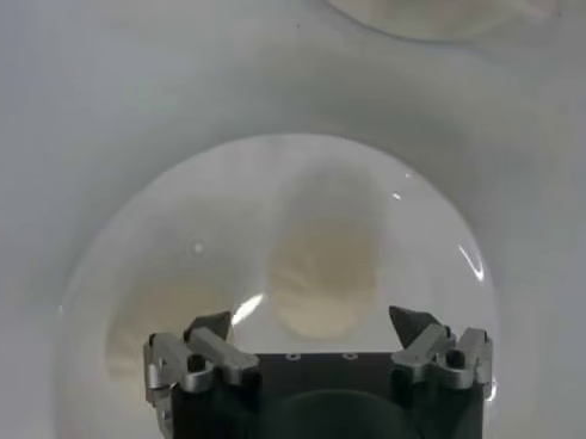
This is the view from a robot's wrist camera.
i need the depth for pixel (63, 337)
24 cm

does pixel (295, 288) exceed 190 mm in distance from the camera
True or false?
True

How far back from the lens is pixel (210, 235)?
26 cm

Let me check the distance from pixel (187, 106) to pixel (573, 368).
39 cm

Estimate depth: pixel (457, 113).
31 cm

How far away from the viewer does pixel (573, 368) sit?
34 cm

